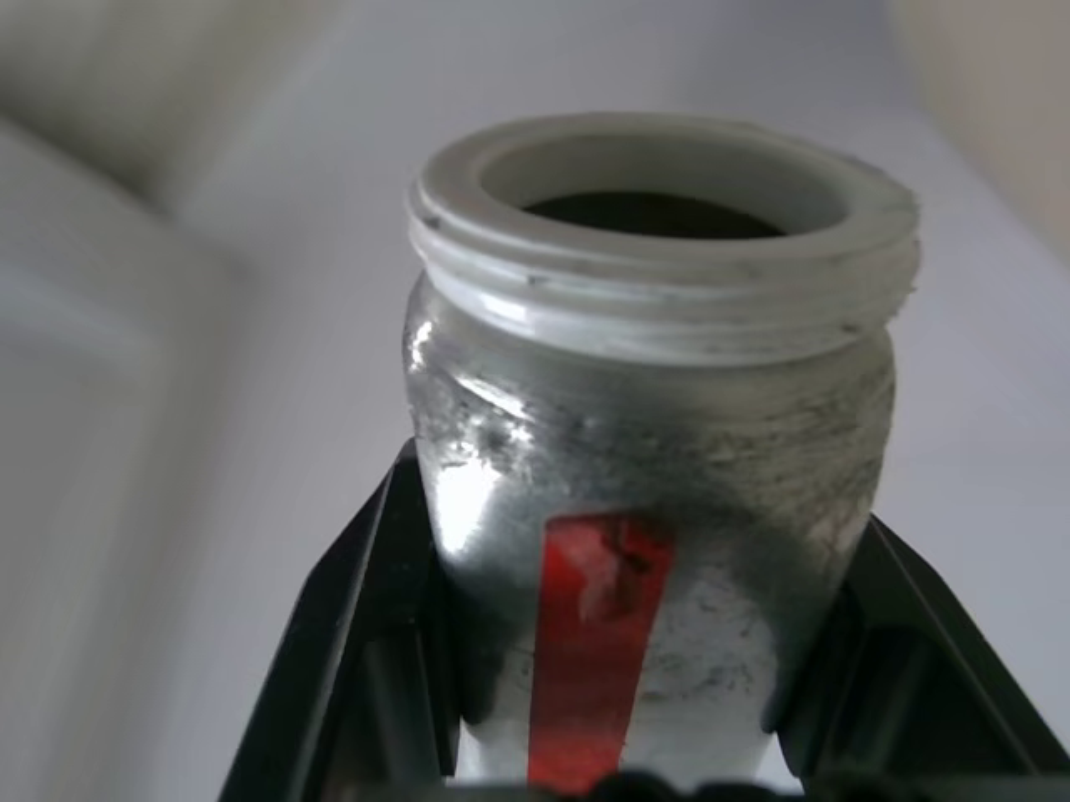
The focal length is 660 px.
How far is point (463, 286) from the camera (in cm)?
5.6
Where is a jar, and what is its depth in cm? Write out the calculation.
Pixel: (589, 644)
Endpoints: (417, 445), (880, 462)
Span in pixels = √((880 − 417)² + (462 − 445)²) = 463 px
Physical span ≈ 4.3 cm
Depth = focal length × physical span / span in pixels = 660 × 4.3 / 463 = 6.1 cm
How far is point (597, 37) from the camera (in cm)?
81.5
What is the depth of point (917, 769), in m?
0.06
